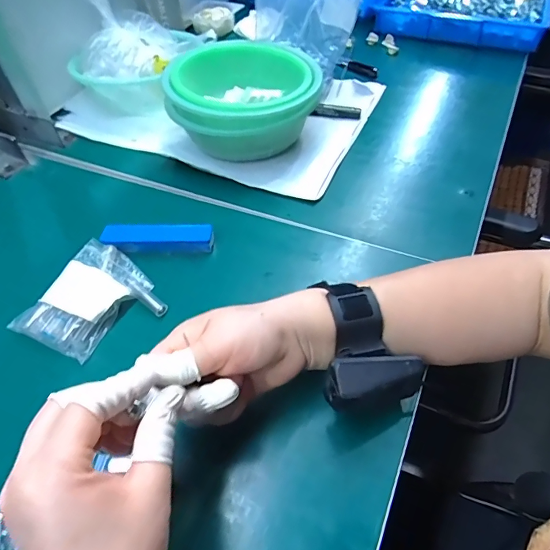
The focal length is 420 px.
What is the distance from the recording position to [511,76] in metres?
0.681

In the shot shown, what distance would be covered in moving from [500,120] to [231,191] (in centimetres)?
40.3

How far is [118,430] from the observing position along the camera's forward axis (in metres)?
0.227

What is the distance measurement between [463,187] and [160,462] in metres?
0.440

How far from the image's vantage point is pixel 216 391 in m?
0.256

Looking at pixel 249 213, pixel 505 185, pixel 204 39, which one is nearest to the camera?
pixel 249 213

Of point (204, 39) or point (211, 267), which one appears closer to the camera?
point (211, 267)

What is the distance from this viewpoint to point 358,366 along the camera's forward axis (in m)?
0.278

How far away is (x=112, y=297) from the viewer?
1.255 feet

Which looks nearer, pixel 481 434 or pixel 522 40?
pixel 522 40

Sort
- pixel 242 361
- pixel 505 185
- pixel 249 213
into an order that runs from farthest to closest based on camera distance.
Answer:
1. pixel 505 185
2. pixel 249 213
3. pixel 242 361

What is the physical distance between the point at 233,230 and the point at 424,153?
26.8 cm

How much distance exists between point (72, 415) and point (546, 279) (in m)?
0.326

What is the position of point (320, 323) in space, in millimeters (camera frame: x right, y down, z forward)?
(32, 35, 288)

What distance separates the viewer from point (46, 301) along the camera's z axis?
385mm

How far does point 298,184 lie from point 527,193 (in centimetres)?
69.3

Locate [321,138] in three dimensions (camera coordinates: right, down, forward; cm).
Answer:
(6.4, -17.9, 56.3)

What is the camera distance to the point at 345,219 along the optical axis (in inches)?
18.04

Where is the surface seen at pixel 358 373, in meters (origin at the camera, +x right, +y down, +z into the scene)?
(0.057, 0.067, 0.273)

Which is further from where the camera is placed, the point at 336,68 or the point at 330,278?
the point at 336,68

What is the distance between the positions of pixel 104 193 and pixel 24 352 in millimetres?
220

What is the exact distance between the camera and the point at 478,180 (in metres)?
0.495

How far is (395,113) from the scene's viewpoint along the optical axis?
601 millimetres
